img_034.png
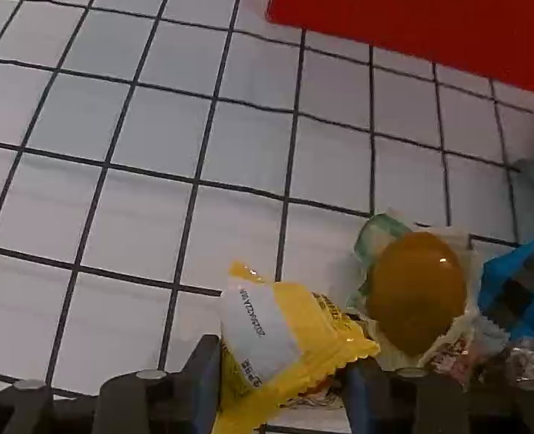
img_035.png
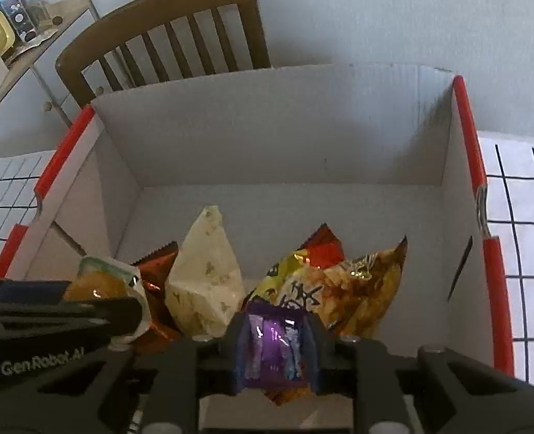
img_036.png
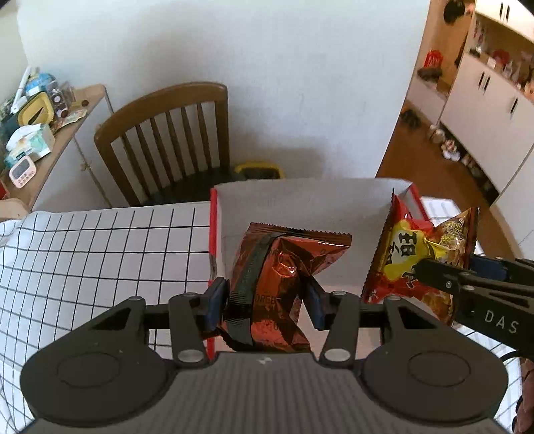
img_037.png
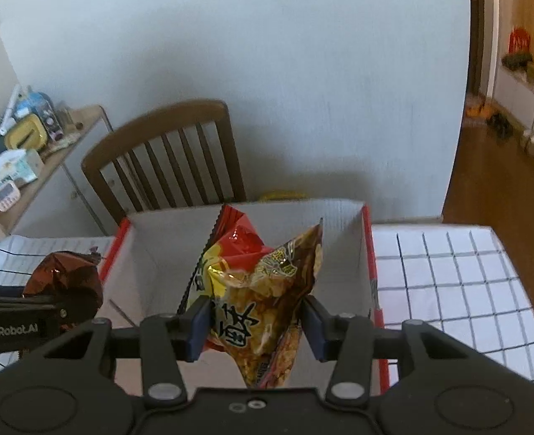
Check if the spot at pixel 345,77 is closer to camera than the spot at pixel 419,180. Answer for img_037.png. Yes
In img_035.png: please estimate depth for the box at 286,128 Around 27.8 cm
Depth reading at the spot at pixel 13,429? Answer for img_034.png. Around 7.6 cm
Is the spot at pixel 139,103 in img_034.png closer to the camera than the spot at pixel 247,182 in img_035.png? Yes
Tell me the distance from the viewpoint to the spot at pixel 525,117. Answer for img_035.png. Around 98.6 cm
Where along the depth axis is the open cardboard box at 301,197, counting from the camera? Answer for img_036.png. Around 32.7 cm
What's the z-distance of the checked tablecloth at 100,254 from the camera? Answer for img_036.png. Around 35.5 cm
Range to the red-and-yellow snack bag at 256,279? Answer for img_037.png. Around 13.6 cm
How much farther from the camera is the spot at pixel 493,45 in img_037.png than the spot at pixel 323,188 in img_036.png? 146.5 cm
